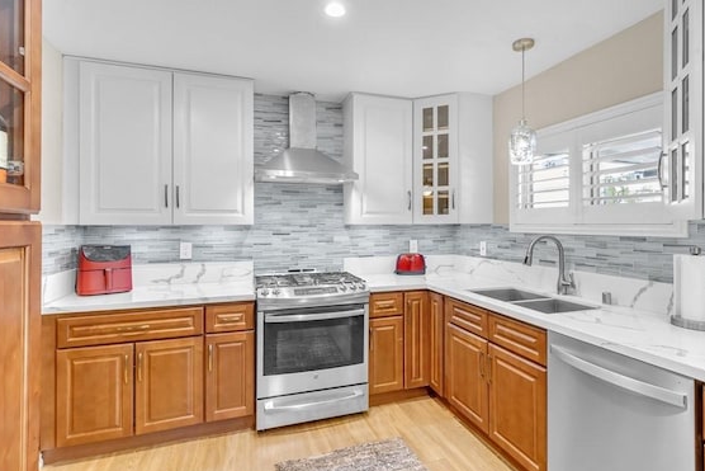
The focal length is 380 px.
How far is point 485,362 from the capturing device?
7.42 feet

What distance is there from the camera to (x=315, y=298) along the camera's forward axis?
2578mm

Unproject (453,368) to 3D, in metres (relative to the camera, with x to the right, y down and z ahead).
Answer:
(0.70, 0.91, 2.62)

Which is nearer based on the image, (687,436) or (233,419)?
(687,436)

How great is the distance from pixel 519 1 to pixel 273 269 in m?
2.46

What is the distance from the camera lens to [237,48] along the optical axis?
237 centimetres

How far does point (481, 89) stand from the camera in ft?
9.86

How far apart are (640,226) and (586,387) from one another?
0.93m

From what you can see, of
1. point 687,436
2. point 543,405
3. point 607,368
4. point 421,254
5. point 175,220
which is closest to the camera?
point 687,436

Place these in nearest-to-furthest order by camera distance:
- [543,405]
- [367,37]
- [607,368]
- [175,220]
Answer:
1. [607,368]
2. [543,405]
3. [367,37]
4. [175,220]

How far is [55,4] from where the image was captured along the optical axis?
75.1 inches

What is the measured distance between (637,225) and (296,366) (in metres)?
2.18

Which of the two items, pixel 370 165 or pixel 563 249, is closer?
pixel 563 249

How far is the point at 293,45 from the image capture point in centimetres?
231

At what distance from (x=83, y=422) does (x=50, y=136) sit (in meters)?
1.65

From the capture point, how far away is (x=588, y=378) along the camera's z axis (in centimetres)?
159

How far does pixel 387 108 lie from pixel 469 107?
0.68 meters

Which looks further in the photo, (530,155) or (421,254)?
(421,254)

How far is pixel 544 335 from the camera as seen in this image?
1.81 m

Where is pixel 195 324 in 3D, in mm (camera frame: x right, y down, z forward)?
(-959, 544, 2416)

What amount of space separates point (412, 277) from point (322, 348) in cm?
101

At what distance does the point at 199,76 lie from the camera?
2730 mm

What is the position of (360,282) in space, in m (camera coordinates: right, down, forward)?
(0.06, 0.34, 2.77)
